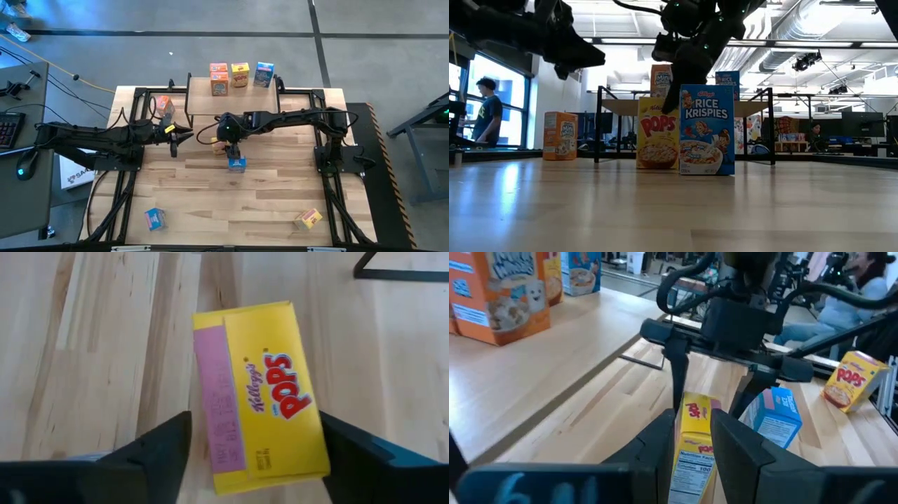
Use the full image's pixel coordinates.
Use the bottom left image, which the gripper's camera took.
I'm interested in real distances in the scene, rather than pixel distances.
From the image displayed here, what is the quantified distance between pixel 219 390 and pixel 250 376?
0.045 feet

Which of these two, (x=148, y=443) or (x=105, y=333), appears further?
(x=105, y=333)

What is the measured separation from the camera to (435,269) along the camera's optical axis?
234 millimetres

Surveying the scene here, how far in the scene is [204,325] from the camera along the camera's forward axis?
9.9cm

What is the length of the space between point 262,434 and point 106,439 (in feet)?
0.55

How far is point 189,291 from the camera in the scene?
0.23 meters

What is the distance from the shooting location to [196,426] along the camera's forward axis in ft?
0.66

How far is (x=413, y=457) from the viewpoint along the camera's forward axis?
61 mm

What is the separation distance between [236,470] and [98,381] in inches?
7.06

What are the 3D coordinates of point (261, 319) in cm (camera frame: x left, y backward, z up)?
(-1.4, -9.9, 2.6)

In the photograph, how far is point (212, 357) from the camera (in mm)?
95

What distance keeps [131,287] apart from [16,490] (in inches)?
9.11

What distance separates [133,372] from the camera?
0.21 metres

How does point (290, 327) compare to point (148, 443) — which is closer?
point (148, 443)

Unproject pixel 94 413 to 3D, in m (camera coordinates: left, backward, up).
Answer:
(0.121, -0.202, -0.031)

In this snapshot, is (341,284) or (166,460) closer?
(166,460)

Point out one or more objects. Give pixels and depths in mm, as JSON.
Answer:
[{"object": "yellow box", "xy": [260, 416], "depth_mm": 86}]

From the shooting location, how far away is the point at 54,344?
0.21 metres
